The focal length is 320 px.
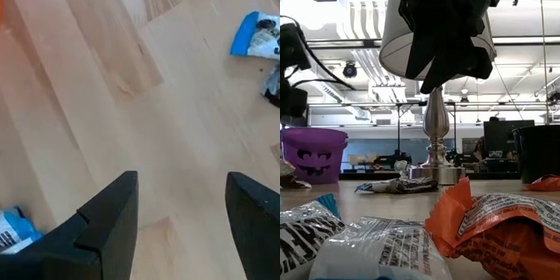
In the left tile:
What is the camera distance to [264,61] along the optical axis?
0.723ft

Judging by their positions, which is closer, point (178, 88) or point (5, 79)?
point (178, 88)

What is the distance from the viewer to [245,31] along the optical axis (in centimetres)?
21.7

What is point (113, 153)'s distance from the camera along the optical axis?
0.254 m

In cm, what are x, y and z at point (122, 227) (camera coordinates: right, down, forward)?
(-0.4, 2.1, 7.8)

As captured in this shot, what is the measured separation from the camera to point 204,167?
0.756ft

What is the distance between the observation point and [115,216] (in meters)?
0.074

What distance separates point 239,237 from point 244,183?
1.6 cm

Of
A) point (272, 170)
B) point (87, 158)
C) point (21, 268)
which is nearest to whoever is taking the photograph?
point (21, 268)

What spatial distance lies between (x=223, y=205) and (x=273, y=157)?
0.159 feet

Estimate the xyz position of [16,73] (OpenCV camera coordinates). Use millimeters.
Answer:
(-109, -59, 288)

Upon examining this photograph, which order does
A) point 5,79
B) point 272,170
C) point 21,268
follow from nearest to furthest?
point 21,268
point 272,170
point 5,79

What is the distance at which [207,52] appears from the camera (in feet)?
0.768

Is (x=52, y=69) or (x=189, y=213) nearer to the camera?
(x=189, y=213)

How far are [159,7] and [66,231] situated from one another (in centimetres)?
22.1

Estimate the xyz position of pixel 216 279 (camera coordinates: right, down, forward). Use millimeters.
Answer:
(55, 99, 224)

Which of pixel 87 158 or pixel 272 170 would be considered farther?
pixel 87 158

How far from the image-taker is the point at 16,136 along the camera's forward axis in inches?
11.17

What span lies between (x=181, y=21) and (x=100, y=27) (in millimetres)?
68

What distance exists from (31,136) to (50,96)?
3.8 cm

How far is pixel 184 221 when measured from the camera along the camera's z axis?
0.233m

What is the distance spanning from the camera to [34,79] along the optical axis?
28.1 centimetres

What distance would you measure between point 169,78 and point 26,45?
136 mm
